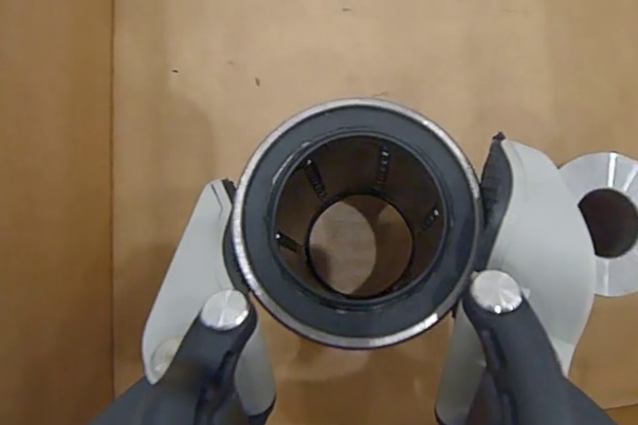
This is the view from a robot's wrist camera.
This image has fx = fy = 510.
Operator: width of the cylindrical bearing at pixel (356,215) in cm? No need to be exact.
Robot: approx. 5 cm
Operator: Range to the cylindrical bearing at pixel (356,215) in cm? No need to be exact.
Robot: approx. 18 cm
